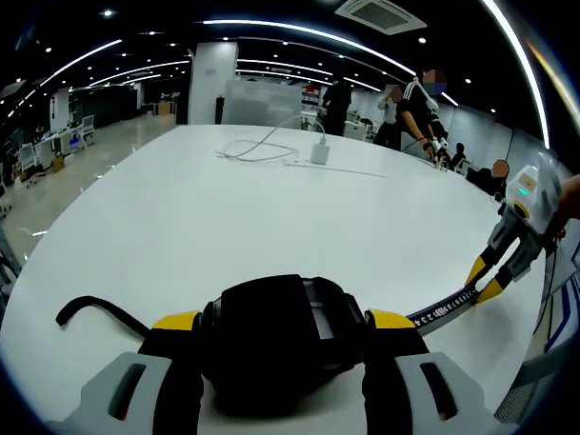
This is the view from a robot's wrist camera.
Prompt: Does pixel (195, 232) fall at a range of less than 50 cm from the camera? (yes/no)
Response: yes

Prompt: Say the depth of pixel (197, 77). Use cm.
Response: 347.7

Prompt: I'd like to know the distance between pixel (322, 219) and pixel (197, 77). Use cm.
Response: 505.3

